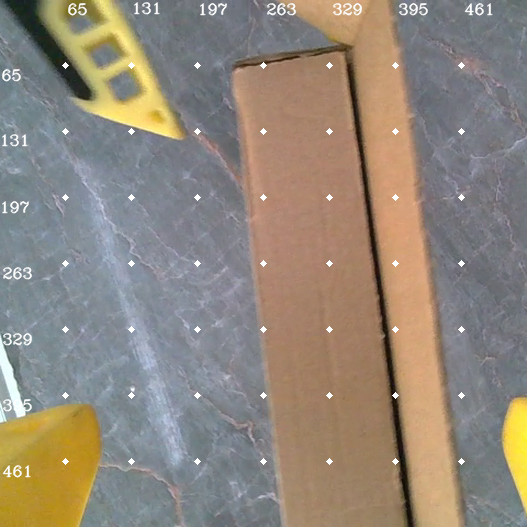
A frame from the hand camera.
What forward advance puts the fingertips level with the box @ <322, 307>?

5.1cm.

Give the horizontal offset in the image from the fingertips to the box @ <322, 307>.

0.8cm to the right.

